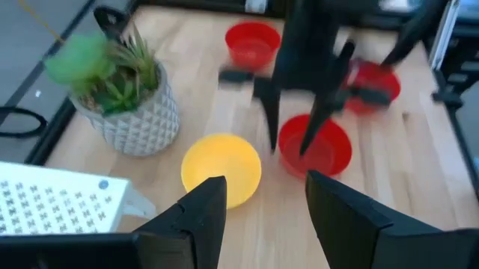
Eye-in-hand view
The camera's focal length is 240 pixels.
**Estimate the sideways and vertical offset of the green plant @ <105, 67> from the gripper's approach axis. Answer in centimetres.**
left: 18.4 centimetres, then up: 3.4 centimetres

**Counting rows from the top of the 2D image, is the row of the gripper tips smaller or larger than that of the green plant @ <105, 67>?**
larger

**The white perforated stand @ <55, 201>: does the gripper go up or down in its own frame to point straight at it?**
down

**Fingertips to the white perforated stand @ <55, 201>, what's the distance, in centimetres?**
roughly 23.9 centimetres

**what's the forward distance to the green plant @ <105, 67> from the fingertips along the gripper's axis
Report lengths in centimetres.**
roughly 22.1 centimetres

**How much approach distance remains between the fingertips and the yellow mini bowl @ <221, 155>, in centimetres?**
roughly 26.9 centimetres

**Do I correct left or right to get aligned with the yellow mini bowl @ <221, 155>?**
left

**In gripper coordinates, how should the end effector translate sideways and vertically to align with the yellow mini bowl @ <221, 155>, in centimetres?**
left: 4.4 centimetres, then down: 11.0 centimetres

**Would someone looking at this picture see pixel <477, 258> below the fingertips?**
yes

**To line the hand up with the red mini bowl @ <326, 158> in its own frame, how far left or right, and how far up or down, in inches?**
right: 5.4 inches, then down: 4.8 inches

